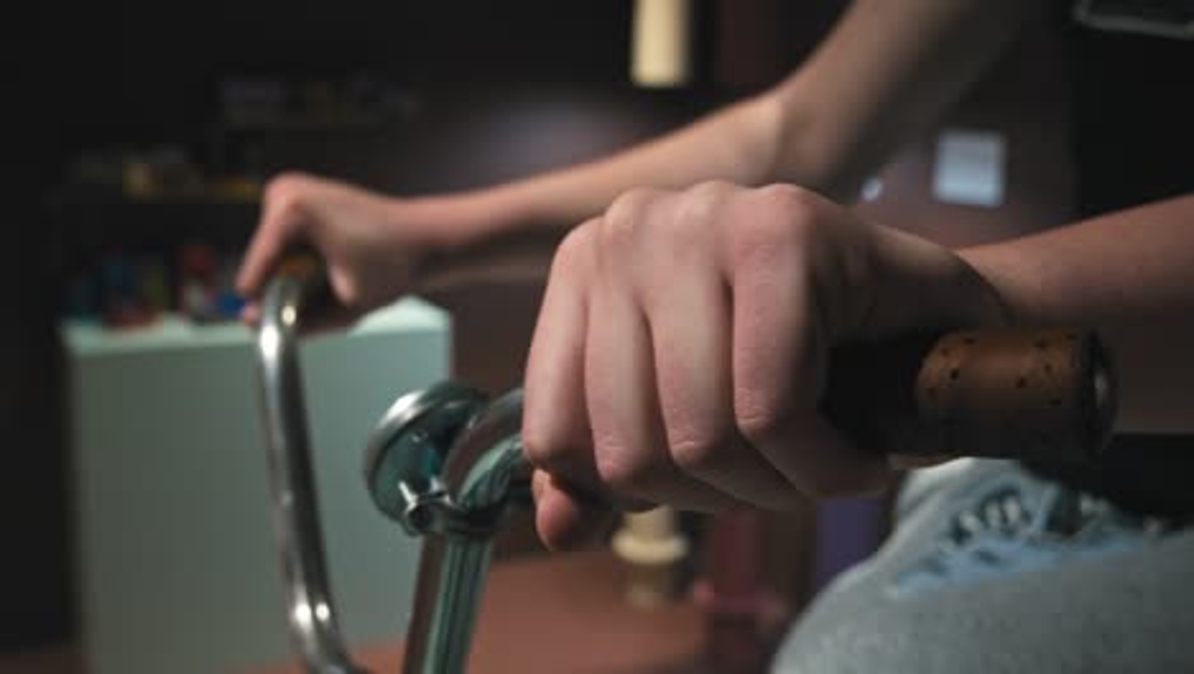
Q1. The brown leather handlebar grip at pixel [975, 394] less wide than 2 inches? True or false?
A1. True

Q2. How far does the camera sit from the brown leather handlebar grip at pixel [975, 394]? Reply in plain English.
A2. The camera is separated from the brown leather handlebar grip at pixel [975, 394] by 16.1 inches.

